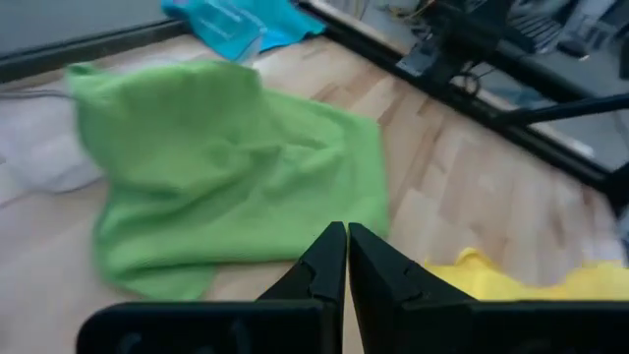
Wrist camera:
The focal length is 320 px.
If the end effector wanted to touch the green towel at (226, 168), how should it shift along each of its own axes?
Left 0.097 m; down 0.037 m; forward 0.189 m.
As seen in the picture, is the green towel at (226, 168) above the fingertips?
Yep.
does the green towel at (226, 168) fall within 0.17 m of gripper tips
Nope.
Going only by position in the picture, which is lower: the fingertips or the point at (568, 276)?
The point at (568, 276).
